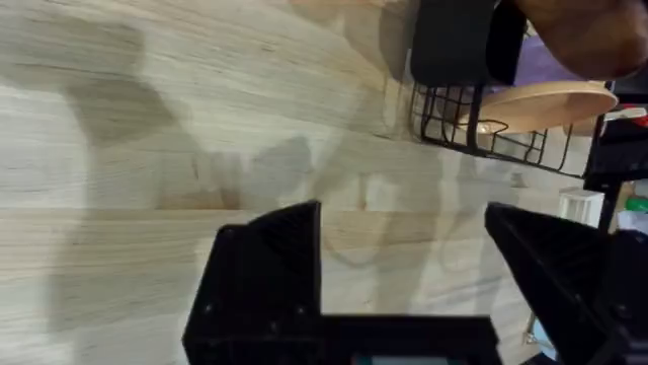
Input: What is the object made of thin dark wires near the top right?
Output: It is a wire dish rack or basket.
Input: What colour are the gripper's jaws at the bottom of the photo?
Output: Black
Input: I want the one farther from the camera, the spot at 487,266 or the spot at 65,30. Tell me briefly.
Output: The spot at 487,266, it's more distant.
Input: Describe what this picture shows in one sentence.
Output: A robot gripper's dark jaws are held over a pale wooden surface with shadows on it, near a black wire rack holding a plate and other items.
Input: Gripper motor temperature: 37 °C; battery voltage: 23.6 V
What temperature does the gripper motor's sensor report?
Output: The gripper motor temperature is 37 °C.
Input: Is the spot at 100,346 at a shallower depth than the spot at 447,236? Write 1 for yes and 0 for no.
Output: 1
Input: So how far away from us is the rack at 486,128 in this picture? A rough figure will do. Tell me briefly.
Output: It's roughly 55 centimetres from the lens.
